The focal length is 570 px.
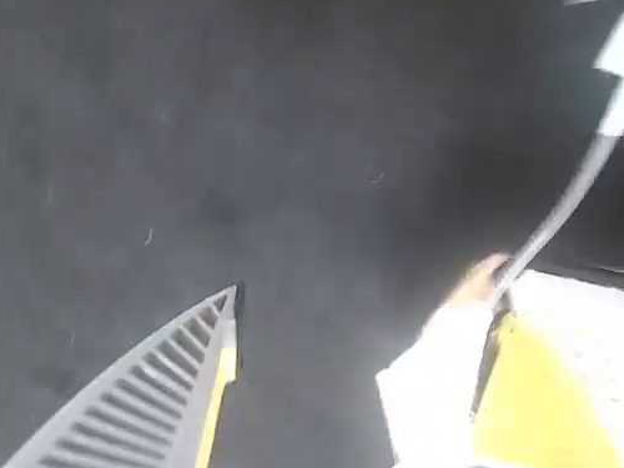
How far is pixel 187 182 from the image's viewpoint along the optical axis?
0.205 metres

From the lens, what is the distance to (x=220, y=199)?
20.7cm

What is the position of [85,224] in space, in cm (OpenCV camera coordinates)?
(-8.6, -0.4, 21.3)

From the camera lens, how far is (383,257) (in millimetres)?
212

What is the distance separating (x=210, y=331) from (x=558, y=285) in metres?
0.148

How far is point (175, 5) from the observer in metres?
0.183

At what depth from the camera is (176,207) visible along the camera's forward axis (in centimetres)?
20.9

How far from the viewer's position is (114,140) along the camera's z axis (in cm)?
20.1

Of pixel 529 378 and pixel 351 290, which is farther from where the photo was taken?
pixel 351 290

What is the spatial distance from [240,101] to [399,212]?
6.9 centimetres

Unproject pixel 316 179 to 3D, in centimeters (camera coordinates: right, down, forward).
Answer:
(0.2, -2.0, 20.2)

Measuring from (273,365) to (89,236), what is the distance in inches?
3.49

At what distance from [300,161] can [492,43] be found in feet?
0.242

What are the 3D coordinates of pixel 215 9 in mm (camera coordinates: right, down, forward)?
(-32, -73, 183)

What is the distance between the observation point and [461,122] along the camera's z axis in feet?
0.632

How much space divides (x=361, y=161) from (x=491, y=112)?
46 millimetres

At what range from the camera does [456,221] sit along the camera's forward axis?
0.206 m

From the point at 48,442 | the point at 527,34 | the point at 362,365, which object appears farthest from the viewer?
the point at 362,365

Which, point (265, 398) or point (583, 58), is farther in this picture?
point (265, 398)

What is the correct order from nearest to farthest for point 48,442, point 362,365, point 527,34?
point 48,442
point 527,34
point 362,365

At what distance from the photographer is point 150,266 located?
218mm

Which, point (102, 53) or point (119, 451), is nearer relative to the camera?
point (119, 451)
